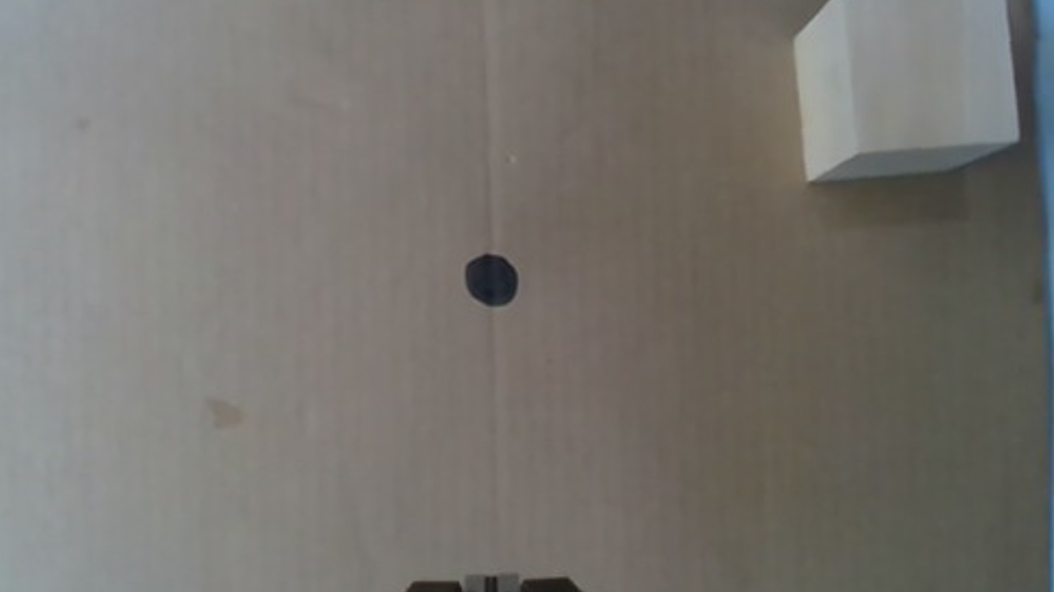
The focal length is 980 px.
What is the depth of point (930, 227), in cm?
40.8
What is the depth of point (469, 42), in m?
0.407
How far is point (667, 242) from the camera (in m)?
0.405
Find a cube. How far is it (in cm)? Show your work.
Pixel: (902, 48)
Edge pixels: (797, 87), (1012, 67)
Size in pixels = sqrt((1012 - 797)^2 + (87 - 67)^2) = 216 px
True size ≈ 7.7 cm
Distance from the camera = focal length * true size / size in pixels = 980 * 7.7 / 216 = 34.9 cm
